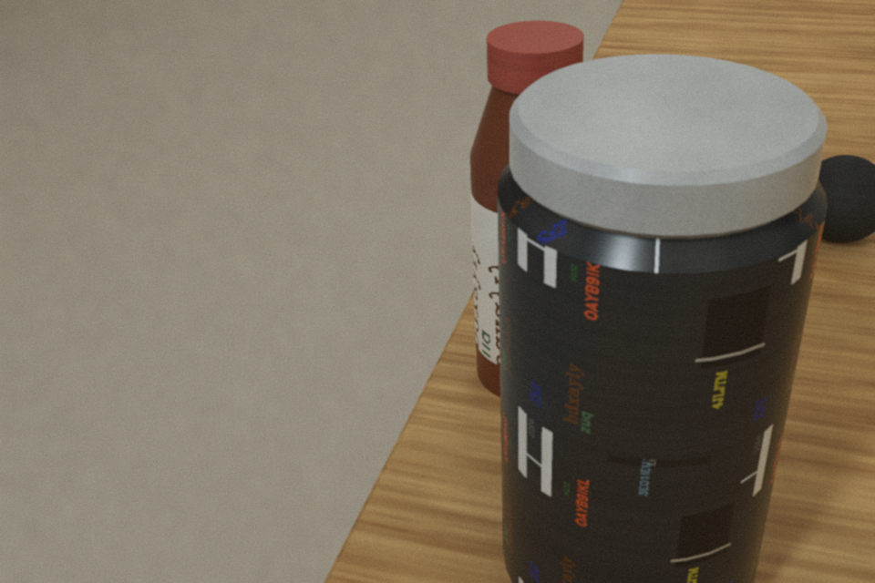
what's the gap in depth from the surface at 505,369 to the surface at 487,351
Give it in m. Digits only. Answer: 0.111
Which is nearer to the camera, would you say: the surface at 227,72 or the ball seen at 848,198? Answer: ball seen at 848,198
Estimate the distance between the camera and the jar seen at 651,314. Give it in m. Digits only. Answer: 0.201
